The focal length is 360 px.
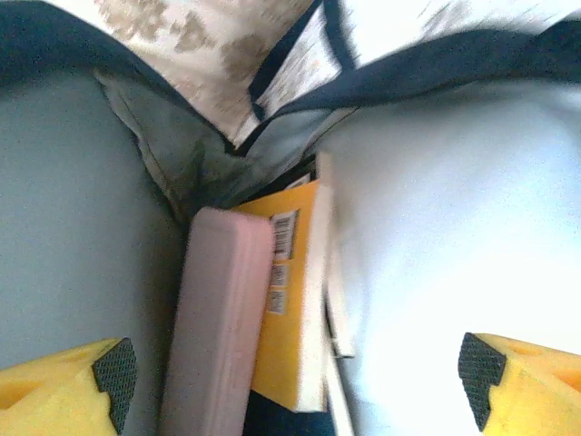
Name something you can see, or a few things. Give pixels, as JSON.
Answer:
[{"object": "pink case", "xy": [213, 318]}, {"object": "yellow book", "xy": [286, 300]}]

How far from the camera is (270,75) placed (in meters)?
0.424

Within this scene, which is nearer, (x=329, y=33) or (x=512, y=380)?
(x=512, y=380)

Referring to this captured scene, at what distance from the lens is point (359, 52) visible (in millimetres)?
303

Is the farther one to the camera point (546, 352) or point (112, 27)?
point (112, 27)

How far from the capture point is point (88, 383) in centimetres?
7.4

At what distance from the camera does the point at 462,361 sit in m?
0.094

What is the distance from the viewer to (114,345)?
0.084 meters

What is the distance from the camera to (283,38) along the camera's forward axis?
41.0 centimetres

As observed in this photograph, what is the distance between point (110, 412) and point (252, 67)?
432mm

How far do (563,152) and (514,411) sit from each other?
0.146m

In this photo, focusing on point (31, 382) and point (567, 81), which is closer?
point (31, 382)

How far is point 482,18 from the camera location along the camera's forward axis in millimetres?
215

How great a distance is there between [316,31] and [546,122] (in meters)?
0.253

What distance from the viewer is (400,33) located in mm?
267

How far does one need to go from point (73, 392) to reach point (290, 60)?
0.389 meters

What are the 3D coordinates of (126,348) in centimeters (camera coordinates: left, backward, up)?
(4.2, -8.9, -3.3)

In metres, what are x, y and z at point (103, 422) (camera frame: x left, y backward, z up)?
(0.043, -0.079, -0.046)
